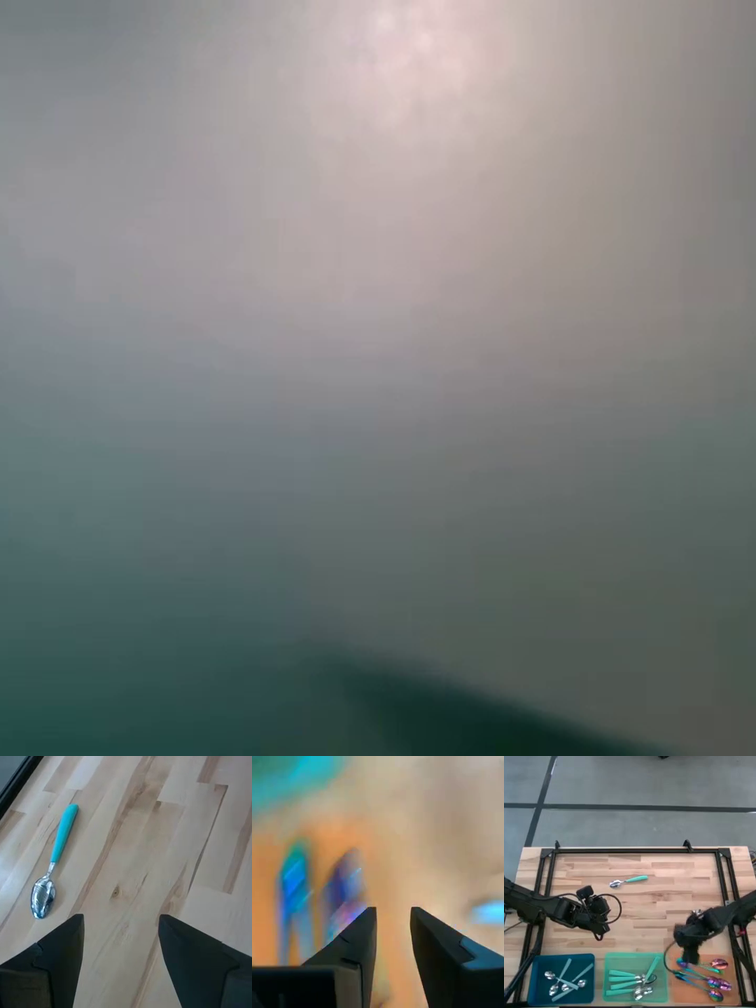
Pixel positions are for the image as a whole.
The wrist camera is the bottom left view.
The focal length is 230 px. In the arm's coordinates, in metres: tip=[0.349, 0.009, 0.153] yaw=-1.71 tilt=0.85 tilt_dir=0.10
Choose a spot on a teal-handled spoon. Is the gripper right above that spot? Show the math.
Teal-handled spoon: at (60, 841)
Where the gripper would land: (151, 965)
Offset right in the picture: about -0.117 m
Offset up in the picture: about 0.184 m
Picture right, in the arm's axes = (cos(yaw), sin(yaw)) = (cos(-1.71), sin(-1.71)) = (-0.139, -0.990)
Picture up, in the arm's axes = (-sin(yaw), cos(yaw)) = (0.990, -0.139)
Move = offset right * picture right + offset up * picture up = -0.117 * (-0.139, -0.990) + 0.184 * (0.990, -0.139) = (0.198, 0.090) m
New position = tip + move = (0.349, 0.009) + (0.198, 0.090) = (0.547, 0.099) m
Length of the move = sqrt(0.198^2 + 0.090^2) = 0.217 m
Lined up (within 0.02 m)? 0.217 >= 0.02, so no
